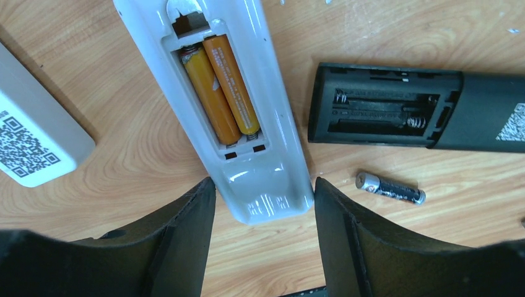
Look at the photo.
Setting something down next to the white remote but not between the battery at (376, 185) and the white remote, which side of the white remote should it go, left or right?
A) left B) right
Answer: A
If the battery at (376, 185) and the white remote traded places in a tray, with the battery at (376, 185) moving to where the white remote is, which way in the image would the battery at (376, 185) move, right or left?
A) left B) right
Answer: A
